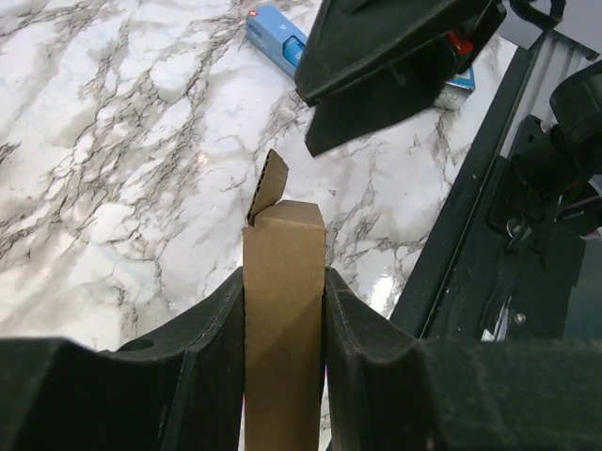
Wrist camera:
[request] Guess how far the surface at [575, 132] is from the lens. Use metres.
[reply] 0.340
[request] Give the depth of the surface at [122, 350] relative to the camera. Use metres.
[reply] 0.069
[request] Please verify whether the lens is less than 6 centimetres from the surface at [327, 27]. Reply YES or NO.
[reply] NO.
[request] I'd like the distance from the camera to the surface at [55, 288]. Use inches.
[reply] 11.5
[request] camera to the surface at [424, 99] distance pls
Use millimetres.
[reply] 213
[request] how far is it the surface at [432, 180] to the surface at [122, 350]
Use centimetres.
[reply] 39.7
